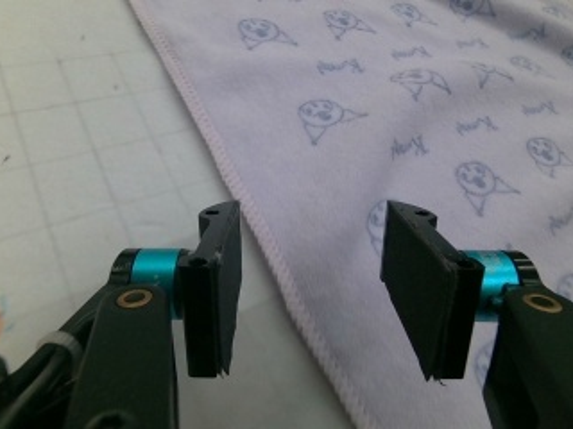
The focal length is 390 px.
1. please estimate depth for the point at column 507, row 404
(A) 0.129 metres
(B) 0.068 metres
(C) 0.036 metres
B
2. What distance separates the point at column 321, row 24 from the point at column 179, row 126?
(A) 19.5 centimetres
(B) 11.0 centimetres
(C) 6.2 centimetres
B
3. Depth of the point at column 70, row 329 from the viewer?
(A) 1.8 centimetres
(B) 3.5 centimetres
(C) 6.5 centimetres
C
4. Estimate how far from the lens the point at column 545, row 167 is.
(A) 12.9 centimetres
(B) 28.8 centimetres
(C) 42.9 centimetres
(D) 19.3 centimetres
D
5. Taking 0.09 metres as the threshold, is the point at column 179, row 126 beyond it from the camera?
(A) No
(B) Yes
B
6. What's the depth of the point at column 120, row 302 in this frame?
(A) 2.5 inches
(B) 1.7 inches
A
